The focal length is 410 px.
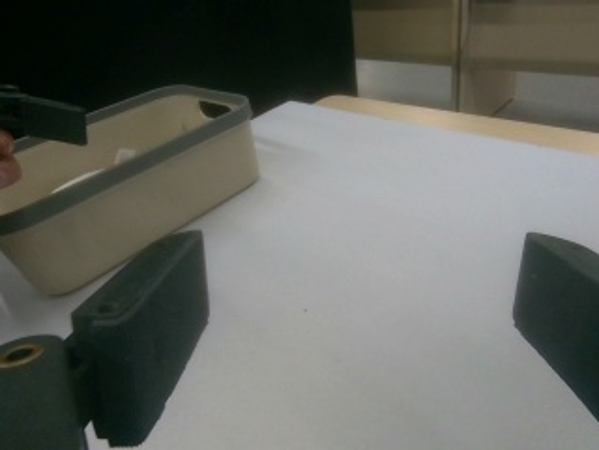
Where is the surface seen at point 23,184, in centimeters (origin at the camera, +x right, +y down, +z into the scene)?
(-30.4, -4.5, 46.5)

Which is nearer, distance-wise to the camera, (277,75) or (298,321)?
(298,321)

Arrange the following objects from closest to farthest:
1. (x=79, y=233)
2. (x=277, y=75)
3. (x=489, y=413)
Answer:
(x=489, y=413), (x=79, y=233), (x=277, y=75)

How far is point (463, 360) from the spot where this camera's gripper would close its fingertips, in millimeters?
170

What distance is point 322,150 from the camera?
504 millimetres

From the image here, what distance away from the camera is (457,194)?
37.8cm

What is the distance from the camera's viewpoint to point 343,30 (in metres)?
1.357

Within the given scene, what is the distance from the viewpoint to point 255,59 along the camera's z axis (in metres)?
1.183

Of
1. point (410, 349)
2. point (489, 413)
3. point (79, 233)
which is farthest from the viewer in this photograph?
point (79, 233)

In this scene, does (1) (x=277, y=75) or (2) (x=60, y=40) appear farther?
(1) (x=277, y=75)

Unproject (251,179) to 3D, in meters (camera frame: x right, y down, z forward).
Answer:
(-0.053, -0.051, 0.460)

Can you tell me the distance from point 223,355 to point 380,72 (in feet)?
9.695

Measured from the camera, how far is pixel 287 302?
12.09 inches

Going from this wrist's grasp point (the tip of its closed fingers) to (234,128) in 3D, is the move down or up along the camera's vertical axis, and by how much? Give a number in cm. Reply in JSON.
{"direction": "up", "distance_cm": 10.5}

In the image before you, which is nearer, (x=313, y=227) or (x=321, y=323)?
(x=321, y=323)

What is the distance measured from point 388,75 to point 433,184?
8.674 ft

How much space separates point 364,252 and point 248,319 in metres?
0.109

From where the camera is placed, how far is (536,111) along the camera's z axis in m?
1.968

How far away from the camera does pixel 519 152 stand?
1.365ft

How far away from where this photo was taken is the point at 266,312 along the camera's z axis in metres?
0.303

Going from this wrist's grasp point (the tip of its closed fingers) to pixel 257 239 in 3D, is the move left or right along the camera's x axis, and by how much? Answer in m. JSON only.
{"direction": "left", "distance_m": 0.054}

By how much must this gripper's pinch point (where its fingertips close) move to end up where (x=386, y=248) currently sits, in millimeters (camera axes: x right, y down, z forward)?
(57, 13, 223)

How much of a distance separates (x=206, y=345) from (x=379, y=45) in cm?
187.3

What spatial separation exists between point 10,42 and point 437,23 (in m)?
1.451

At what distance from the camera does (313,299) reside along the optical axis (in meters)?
0.305

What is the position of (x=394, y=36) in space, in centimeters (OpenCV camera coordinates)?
(42.2, -83.8, 178.4)

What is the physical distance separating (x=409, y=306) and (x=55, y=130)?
0.261m
